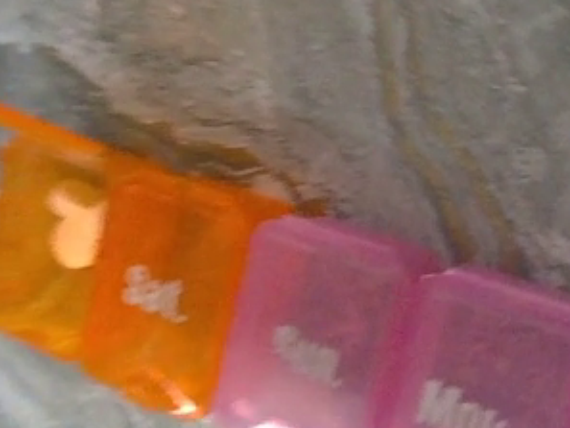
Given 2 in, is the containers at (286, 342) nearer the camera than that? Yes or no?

no

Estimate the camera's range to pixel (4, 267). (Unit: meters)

It's roughly 0.154 m from the lens.

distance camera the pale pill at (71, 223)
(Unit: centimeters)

Around 15.0 cm.

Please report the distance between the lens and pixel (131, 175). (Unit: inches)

Somewhere near 5.4 in.

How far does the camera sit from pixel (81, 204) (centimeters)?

Estimated at 14.8 cm.

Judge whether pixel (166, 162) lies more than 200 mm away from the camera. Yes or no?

no

